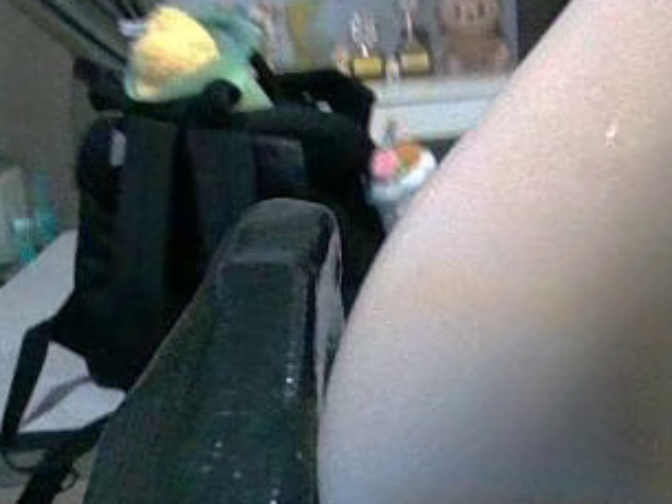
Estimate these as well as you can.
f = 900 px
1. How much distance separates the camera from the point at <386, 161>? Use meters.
0.744 m
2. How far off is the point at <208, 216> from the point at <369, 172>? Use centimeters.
15.1 cm
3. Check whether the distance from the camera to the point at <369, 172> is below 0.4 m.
no
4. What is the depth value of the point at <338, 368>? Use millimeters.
67 mm
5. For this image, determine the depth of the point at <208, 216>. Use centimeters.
65.3 cm
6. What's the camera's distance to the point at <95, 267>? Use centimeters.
77.0 cm
